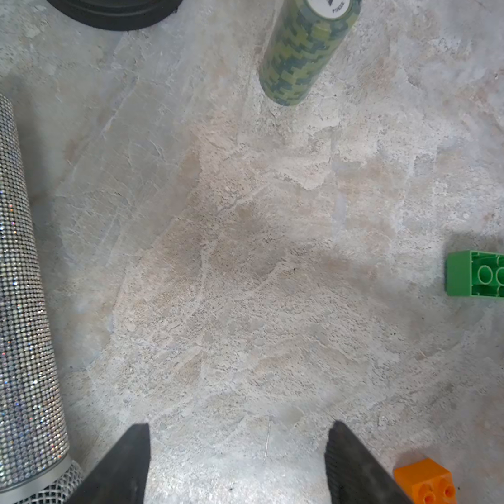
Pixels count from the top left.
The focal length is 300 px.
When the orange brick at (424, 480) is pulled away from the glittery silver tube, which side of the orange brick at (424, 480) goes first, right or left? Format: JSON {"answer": "right"}
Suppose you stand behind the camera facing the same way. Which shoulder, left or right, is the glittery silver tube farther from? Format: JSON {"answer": "right"}
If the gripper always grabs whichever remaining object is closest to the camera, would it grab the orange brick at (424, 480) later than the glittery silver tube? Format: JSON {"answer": "yes"}
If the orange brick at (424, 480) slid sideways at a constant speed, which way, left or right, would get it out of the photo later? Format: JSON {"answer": "left"}
